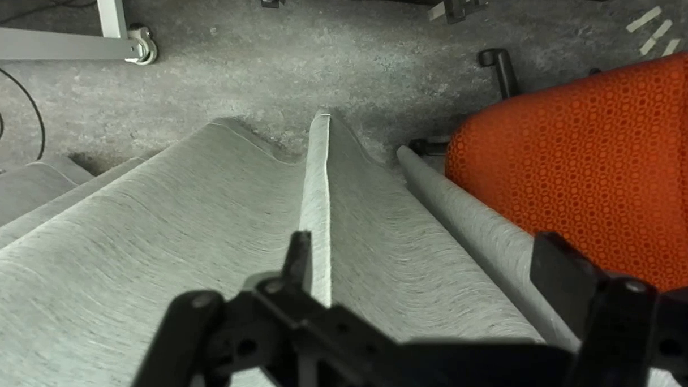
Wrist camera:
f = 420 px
Of the two, the surface at (100, 272) and the surface at (348, 67), which is closest to the camera?
surface at (100, 272)
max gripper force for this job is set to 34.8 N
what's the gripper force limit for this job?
the gripper force limit is 34.8 N.
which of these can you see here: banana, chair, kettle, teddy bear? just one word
chair
Judging from the image, how far is the surface at (100, 272) from the curtain located at (203, 197)? (Unit: cm) A rough figure will do. Digits only.
33
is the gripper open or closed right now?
it's open
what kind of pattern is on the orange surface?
small repeating rounded shapes
Tell me how far into the scene the curtain located at (203, 197) sits, measured from the camera. (Unit: cm) A rough figure will do. Digits only.
80
